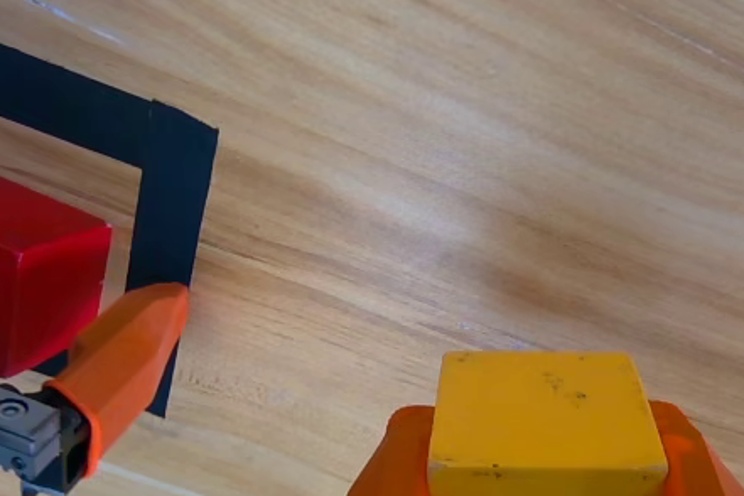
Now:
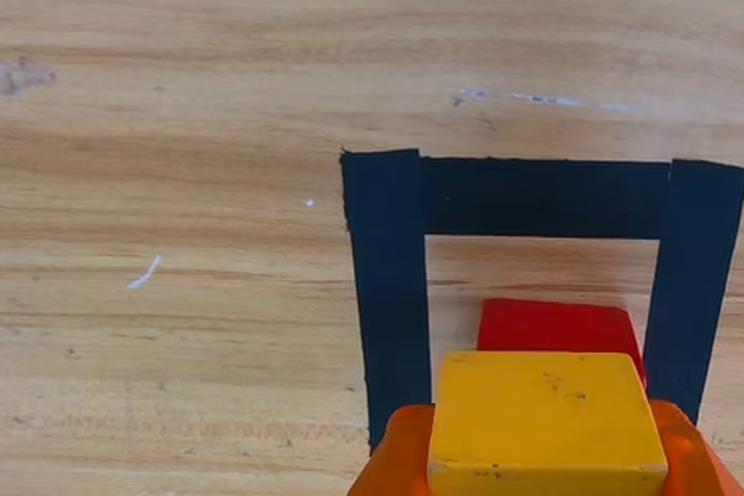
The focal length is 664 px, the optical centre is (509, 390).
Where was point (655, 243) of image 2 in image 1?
[138, 171]
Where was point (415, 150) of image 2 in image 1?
out of view
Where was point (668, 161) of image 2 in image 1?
[149, 99]
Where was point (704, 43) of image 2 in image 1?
[179, 6]
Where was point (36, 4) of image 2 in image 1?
out of view
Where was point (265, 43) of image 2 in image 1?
out of view
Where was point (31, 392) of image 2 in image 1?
out of view
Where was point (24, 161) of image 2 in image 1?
out of view
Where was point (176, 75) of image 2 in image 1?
out of view
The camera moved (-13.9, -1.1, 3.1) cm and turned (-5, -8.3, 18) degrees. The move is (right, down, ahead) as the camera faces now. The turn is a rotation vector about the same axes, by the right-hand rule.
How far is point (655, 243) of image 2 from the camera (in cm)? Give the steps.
Match in image 1: (138, 171)
Lens distortion: small
Without the rotation = (138, 171) rotated by (5, 8.3, -18) degrees = (193, 231)
Shift in x = 193 - 655 = -462 px
Pixels from centre = 193 - 509 = -316 px
Depth = (focal length * move right - pixels from centre * move ahead) / shift = (664 * (-13.9) - (-316) * 3.1) / (-462) = (-9229.6 - (-979.6)) / (-462) = -8250 / (-462) = 17.9 cm
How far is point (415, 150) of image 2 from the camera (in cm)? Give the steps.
Match in image 1: out of view, so can't triangulate
Depth by eye ~ 16.4 cm
